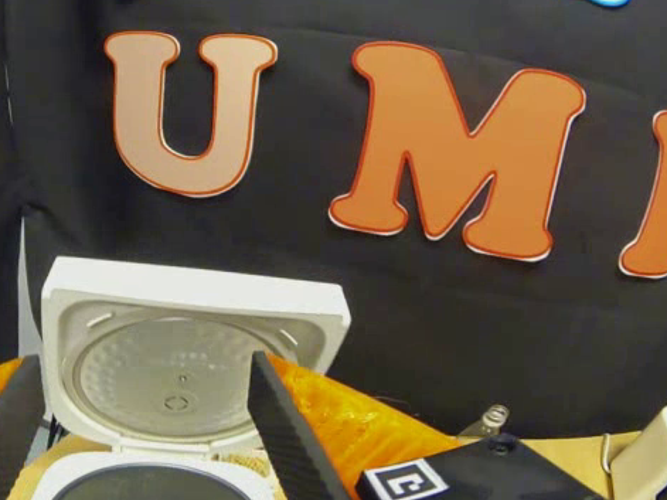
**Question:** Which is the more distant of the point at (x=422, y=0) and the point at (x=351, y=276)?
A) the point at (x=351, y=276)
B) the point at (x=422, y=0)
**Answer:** A

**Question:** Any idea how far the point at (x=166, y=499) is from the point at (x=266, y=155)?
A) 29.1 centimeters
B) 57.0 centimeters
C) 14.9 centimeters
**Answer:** B

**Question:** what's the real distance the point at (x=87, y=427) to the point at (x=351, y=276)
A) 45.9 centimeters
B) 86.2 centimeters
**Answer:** A

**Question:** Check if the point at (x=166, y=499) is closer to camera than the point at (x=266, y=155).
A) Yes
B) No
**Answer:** A

